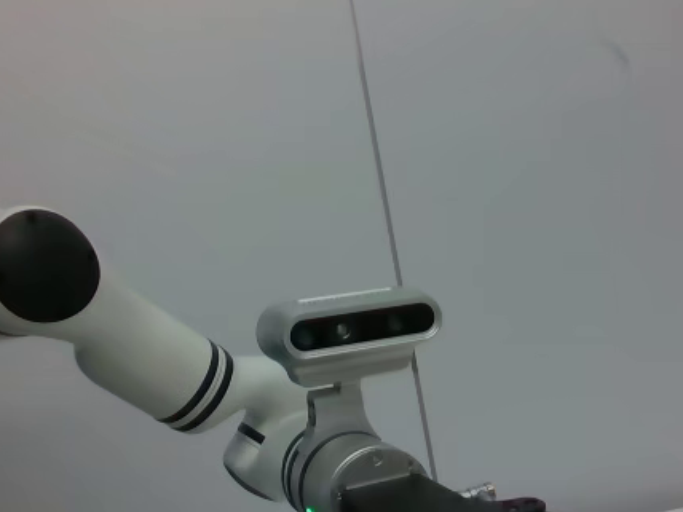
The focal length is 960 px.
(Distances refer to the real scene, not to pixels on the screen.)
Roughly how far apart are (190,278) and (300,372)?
364mm

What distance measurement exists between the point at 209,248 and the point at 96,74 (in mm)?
178

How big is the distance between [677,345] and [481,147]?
0.264m

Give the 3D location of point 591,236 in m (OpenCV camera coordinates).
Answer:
(0.234, -0.018, 0.898)

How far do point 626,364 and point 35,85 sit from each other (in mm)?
587

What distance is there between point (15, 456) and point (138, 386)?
34.7 centimetres

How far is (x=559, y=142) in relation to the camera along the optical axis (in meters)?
0.898

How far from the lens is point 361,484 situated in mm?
496

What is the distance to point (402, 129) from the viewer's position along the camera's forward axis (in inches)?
34.85

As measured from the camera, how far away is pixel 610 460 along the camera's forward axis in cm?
89.3

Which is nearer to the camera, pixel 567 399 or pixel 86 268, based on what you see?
pixel 86 268

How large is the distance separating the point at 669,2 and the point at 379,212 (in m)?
0.339

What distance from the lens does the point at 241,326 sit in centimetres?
86.9

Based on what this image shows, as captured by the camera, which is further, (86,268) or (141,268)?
(141,268)

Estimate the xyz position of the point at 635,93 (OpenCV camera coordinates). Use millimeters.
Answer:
(276, -153, 904)

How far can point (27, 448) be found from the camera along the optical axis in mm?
852

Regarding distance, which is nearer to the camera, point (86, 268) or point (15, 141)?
point (86, 268)

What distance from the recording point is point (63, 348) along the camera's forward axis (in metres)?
0.856

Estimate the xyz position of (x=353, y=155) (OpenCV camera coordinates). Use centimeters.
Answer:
(1.1, -9.1, 88.0)

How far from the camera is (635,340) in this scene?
89.8 centimetres

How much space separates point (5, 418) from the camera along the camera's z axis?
0.852 m
